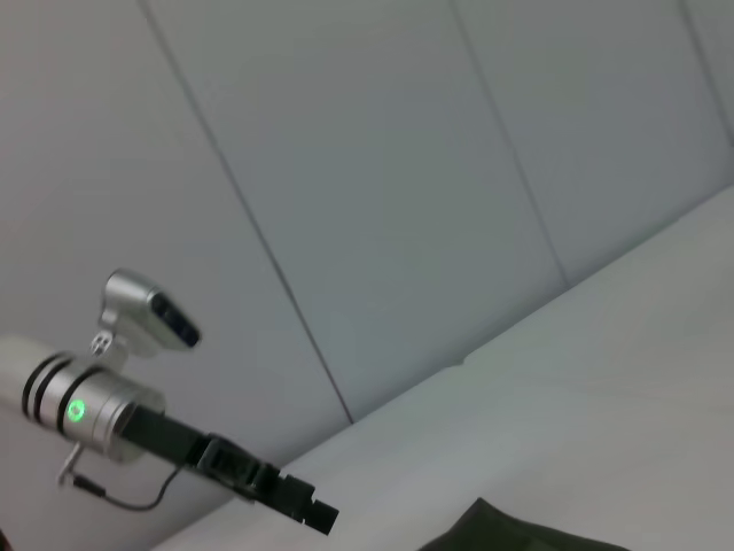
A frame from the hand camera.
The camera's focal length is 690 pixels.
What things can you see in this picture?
A robot arm with a black gripper and a camera-like device, a pale panelled wall, a white surface and part of something dark green.
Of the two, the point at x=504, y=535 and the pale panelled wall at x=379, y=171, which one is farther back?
pale panelled wall
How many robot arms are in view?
There is one robot arm in view.
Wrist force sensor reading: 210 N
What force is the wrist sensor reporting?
210 N
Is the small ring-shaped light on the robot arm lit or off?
Lit, glowing green
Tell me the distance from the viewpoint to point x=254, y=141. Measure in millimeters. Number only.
852
